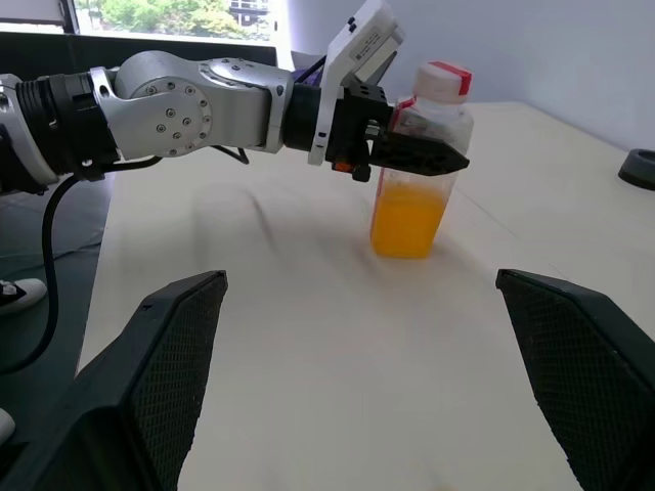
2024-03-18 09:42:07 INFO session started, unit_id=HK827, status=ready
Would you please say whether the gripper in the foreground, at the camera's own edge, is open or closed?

It is open.

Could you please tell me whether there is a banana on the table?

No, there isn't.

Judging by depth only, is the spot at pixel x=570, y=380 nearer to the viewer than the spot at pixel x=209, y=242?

Yes

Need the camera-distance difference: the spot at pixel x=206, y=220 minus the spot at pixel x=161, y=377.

13.1 in

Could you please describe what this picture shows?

A silver and black robot arm holds a clear plastic bottle of orange liquid at a pale table, with two black gripper fingers in the foreground.

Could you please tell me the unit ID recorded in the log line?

The unit ID is HK827.

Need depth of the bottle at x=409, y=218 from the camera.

13.1 in

